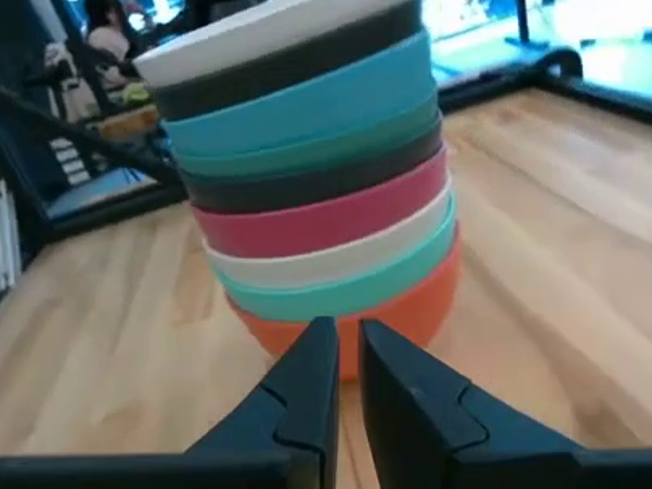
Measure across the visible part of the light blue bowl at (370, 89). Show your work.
Actual size ≈ 12.5 cm
Edges: (177, 154), (430, 65)
Size in the image = √((430 − 177)² + (154 − 65)²) = 268 px
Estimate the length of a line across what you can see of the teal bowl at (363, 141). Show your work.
Actual size ≈ 12.0 cm
Edges: (194, 173), (439, 115)
Size in the image = √((439 − 194)² + (173 − 115)²) = 252 px
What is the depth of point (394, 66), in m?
0.224
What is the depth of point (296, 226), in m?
0.243
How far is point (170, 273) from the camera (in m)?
0.546
